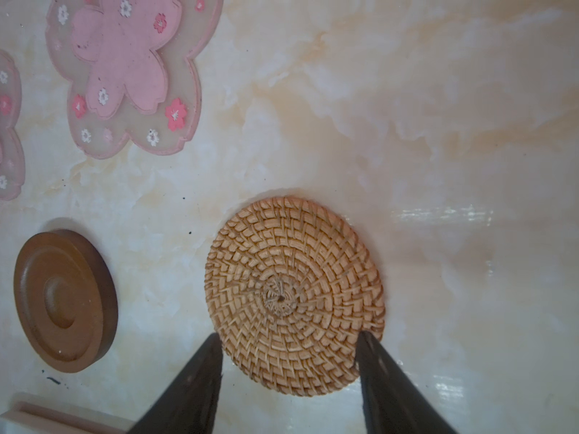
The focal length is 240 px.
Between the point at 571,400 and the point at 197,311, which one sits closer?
the point at 571,400

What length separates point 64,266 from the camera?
0.634ft

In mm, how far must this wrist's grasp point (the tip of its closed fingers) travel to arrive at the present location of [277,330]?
51

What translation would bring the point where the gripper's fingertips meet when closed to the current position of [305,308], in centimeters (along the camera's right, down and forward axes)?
(1.1, 0.1, 4.2)

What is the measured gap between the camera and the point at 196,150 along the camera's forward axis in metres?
0.155

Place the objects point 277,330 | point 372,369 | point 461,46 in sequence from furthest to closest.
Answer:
point 277,330, point 461,46, point 372,369

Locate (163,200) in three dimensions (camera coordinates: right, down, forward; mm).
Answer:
(-87, -11, 167)

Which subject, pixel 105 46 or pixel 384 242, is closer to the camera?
pixel 384 242

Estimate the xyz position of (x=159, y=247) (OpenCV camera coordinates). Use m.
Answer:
(-0.092, 0.020, 0.172)

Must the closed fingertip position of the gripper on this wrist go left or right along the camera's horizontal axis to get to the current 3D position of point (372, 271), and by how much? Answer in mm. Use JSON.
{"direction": "right", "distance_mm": 43}

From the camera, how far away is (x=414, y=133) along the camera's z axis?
0.116 metres

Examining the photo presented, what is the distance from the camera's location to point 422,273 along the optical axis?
0.399ft

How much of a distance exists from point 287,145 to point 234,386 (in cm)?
15.0

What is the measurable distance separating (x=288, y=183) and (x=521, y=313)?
0.122m

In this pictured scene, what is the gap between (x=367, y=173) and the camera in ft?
0.408

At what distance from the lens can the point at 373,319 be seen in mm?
126

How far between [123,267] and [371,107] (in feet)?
0.654

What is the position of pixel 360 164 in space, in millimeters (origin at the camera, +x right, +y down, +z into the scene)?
(37, -26, 125)

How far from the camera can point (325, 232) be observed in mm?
129

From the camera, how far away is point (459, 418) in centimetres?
12.4

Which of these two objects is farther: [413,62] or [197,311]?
[197,311]

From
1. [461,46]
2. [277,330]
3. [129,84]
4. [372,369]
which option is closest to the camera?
[372,369]

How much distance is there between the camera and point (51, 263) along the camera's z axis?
19.8 centimetres

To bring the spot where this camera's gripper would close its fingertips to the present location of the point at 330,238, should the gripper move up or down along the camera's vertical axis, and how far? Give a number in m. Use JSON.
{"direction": "up", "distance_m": 0.036}

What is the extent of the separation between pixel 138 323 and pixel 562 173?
0.261m

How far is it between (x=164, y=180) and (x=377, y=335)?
15.8 cm

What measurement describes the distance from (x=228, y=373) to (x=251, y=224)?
3.85 inches
